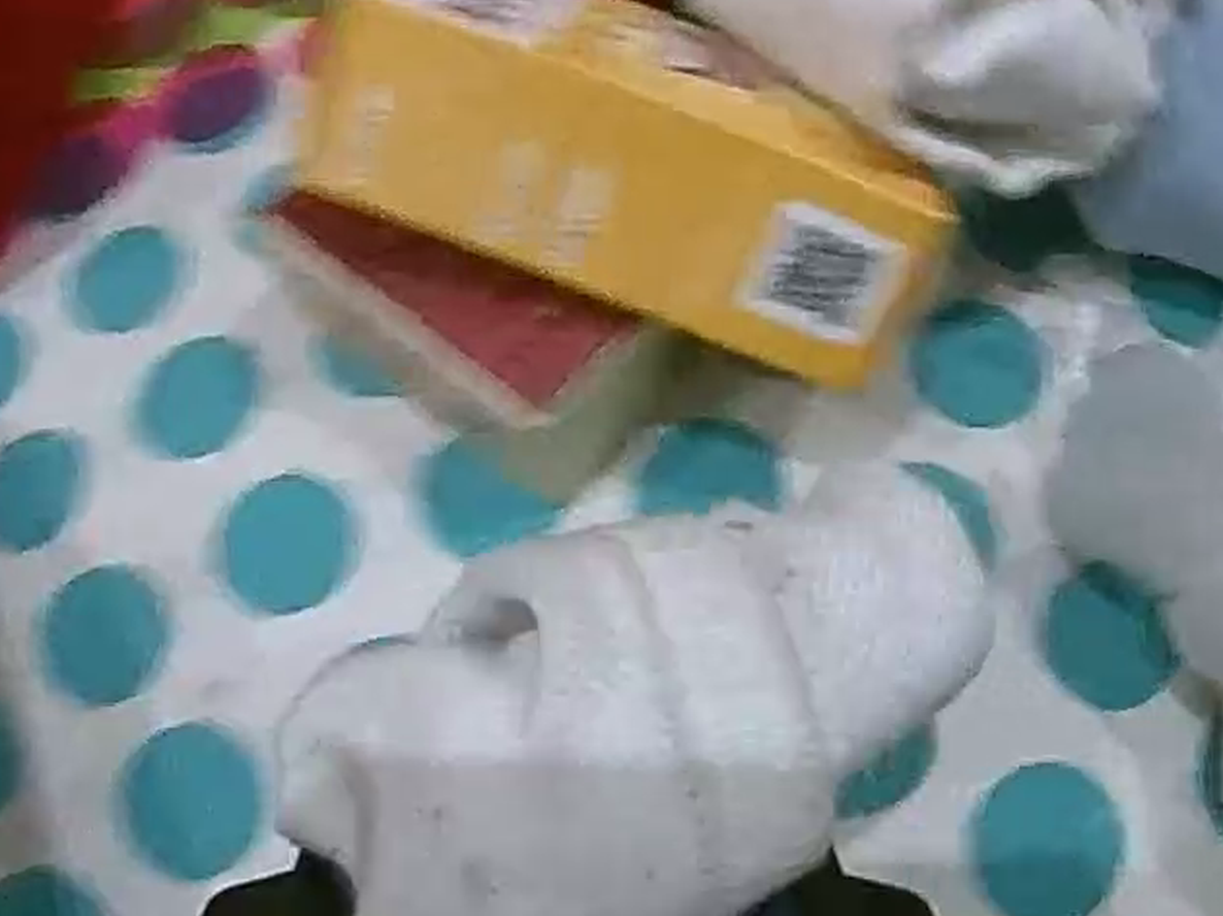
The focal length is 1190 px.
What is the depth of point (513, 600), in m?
0.102
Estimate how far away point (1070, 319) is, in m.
0.193
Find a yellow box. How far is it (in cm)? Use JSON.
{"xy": [536, 119], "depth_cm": 14.8}
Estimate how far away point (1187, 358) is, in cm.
15.0
